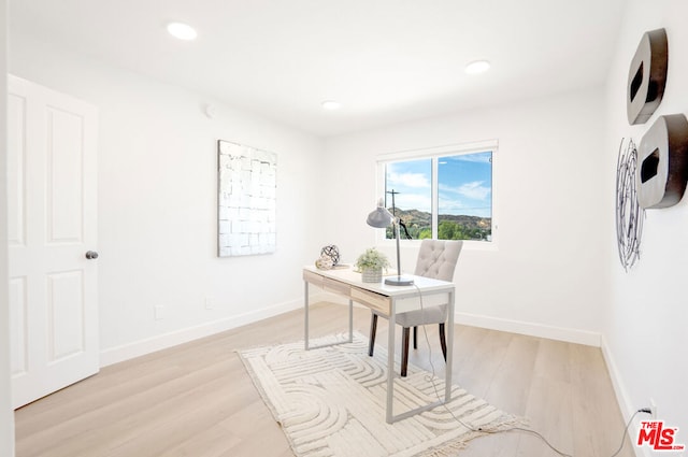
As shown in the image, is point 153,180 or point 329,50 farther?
point 153,180

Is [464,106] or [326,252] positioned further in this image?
[464,106]

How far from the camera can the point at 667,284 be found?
126 cm

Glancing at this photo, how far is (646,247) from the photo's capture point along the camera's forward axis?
5.10 ft

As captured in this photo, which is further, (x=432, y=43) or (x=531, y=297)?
(x=531, y=297)

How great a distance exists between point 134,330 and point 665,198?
3.42 meters

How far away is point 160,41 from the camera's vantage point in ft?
7.78

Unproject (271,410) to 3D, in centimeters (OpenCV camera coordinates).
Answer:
(-43, 108, 200)

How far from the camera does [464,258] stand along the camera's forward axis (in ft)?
12.4

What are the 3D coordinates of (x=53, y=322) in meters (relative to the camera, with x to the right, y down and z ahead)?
(-1.91, 0.61, 2.21)

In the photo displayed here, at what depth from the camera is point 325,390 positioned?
222 centimetres

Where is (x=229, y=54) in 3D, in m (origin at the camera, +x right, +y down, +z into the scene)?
(-0.86, -1.31, 2.54)

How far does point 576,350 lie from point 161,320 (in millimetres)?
3692

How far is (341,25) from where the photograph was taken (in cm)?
217

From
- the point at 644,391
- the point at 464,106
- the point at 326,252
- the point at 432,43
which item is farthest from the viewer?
the point at 464,106

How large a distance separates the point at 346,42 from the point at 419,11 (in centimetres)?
55

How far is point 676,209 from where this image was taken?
116 cm

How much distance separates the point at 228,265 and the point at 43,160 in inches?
70.8

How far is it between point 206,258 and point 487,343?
2840mm

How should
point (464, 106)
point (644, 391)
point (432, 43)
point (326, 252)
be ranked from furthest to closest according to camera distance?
point (464, 106) > point (326, 252) > point (432, 43) > point (644, 391)

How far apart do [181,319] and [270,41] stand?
2.53 meters

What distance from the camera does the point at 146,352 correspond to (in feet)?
9.41

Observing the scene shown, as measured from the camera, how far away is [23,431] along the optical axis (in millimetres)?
1783
